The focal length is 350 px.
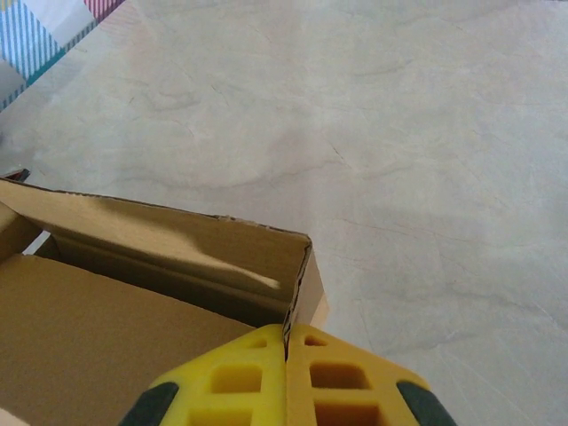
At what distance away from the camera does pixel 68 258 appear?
0.154 metres

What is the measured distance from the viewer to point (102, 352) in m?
0.119

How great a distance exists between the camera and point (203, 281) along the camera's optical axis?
131 millimetres

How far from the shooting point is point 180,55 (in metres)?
0.482

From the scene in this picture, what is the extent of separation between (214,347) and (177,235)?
0.129 ft

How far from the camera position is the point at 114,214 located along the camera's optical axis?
4.73 inches

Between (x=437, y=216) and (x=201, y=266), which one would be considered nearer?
(x=201, y=266)

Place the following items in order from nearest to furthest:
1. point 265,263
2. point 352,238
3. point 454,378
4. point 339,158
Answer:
point 265,263 < point 454,378 < point 352,238 < point 339,158

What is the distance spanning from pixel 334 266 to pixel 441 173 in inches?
4.72

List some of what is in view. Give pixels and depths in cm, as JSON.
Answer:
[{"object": "paper box", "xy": [107, 328], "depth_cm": 12.4}]

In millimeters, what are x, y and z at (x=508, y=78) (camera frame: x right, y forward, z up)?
(214, 323, 127)

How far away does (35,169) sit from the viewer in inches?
16.83

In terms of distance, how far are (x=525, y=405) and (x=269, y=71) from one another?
1.263ft

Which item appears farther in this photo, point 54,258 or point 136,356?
point 54,258

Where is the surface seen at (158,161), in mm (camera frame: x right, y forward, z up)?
(-133, 379, 57)

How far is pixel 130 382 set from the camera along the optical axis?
11.2cm

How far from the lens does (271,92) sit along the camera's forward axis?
1.291ft

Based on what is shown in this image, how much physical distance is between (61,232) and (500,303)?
0.257m
